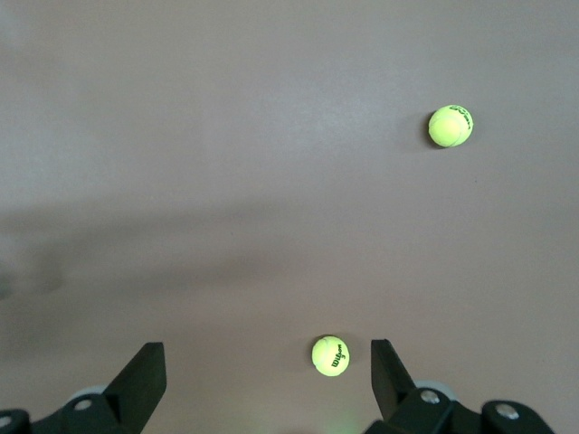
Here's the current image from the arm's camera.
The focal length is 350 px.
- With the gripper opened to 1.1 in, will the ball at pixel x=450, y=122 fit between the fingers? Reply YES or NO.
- NO
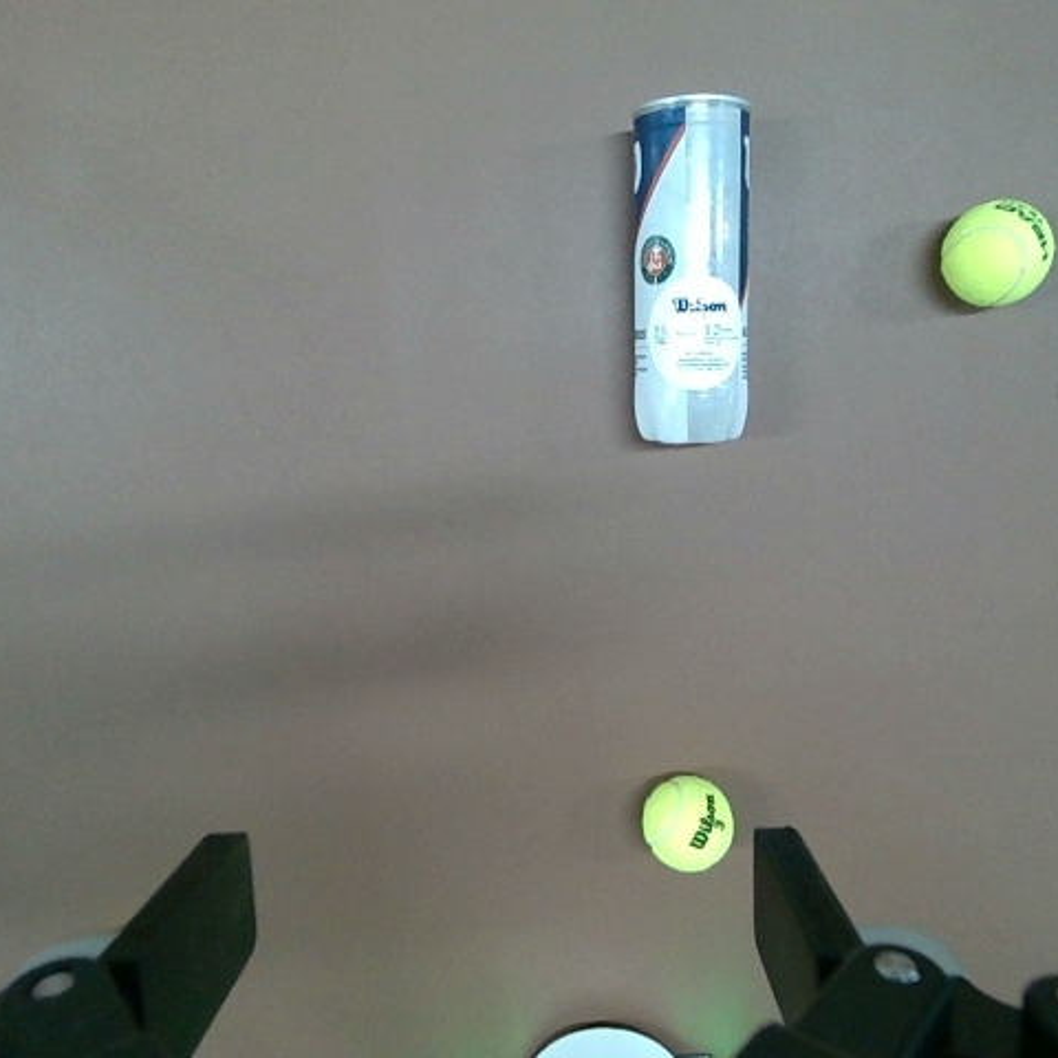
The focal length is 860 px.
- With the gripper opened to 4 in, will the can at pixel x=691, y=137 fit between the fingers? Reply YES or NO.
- YES
